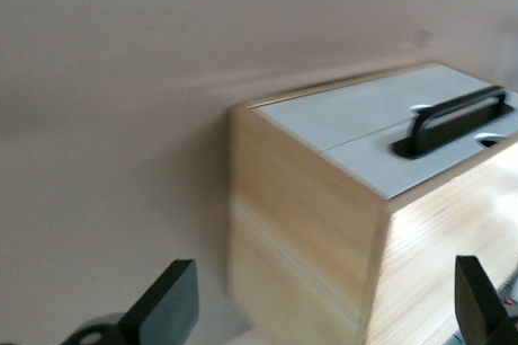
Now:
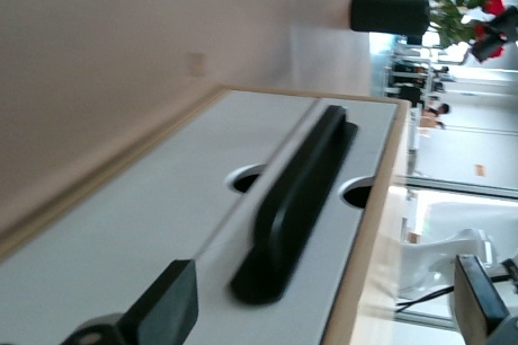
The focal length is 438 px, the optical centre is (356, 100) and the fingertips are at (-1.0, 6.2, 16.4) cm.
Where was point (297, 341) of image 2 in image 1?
[412, 176]
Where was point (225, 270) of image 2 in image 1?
[392, 139]
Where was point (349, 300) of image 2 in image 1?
[448, 175]
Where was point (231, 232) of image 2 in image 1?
[402, 127]
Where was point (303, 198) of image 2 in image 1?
[450, 126]
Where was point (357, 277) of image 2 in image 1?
[460, 169]
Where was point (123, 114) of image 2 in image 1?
[367, 51]
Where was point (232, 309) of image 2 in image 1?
[388, 153]
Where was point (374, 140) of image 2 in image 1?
out of view
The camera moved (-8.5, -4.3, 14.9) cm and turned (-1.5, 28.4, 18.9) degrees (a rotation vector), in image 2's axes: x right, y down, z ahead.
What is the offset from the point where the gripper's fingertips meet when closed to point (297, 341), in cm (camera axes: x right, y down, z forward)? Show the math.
Same point in image 1: (412, 176)
Lens distortion: small
With the camera's turn undone = (412, 176) rotated by (1.5, -28.4, -18.9) degrees = (213, 182)
Parallax in y = 182 - 341 = -159 px
Pixels from centre = 182 - 100 = 82 px
Depth = (focal length * move down - pixels from centre * move ahead) / parallax = (438 * (-4.3) - 82 * 14.9) / (-159) = (-1883.4 - 1221.8) / (-159) = -3105.2 / (-159) = 19.5 cm
Right of the camera = (x - centre x) * depth / focal length = (297 - 356) * 19.5 / 438 = -2.6 cm
Down from the camera = (y - centre y) * depth / focal length = (341 - 100) * 19.5 / 438 = 10.7 cm
Offset = (right, down, depth) - fingertips = (-2.6, 10.7, 19.5) - (-1.0, 6.2, 16.4) = (-1.6, 4.5, 3.1) cm
Between the fingers? no
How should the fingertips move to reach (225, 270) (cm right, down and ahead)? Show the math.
Same point in image 1: (392, 139)
Lens distortion: small
With the camera's turn undone = (392, 139) rotated by (1.5, -28.4, -18.9) degrees = (179, 153)
Parallax in y = 153 - 270 = -117 px
Pixels from centre = 153 - 100 = 53 px
Depth = (focal length * move down - pixels from centre * move ahead) / parallax = (438 * (-4.3) - 53 * 14.9) / (-117) = (-1883.4 - 789.7) / (-117) = -2673.1 / (-117) = 22.8 cm
Right of the camera = (x - centre x) * depth / focal length = (225 - 356) * 22.8 / 438 = -6.8 cm
Down from the camera = (y - centre y) * depth / focal length = (270 - 100) * 22.8 / 438 = 8.8 cm
Offset = (right, down, depth) - fingertips = (-6.8, 8.8, 22.8) - (-1.0, 6.2, 16.4) = (-5.8, 2.6, 6.4) cm
Between the fingers? no
